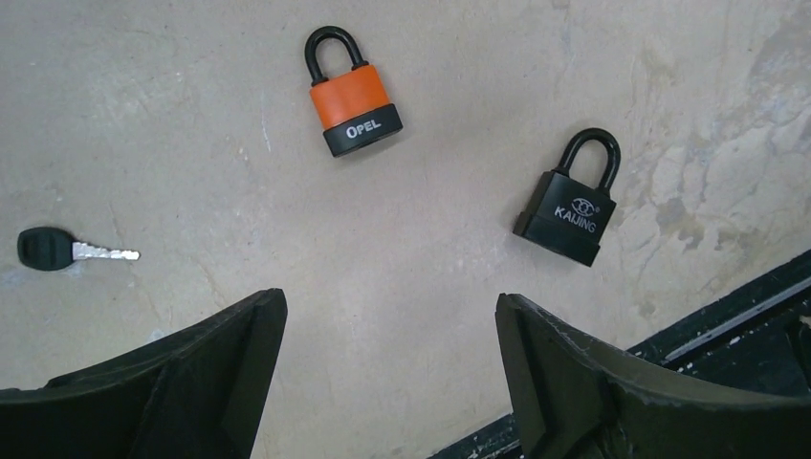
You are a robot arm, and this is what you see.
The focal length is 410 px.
Operator: Suppose a robot must pull the key at x=49, y=248, not push it, so it lines up with the image centre. Which side of the key at x=49, y=248 should the gripper hold, left or right?
Robot: right
Operator: If something struck the black padlock at x=564, y=219 on its left as seen in the photo, would the black padlock at x=564, y=219 move toward the middle or the edge of the frame?
Robot: the edge
Operator: If the camera had to face away from the key at x=49, y=248, which way would it rotate, left or right?
Robot: right
Operator: Sliding the black padlock at x=564, y=219 toward the orange-and-black padlock at x=356, y=109? Push it left or right, as the camera sees it?
Robot: left
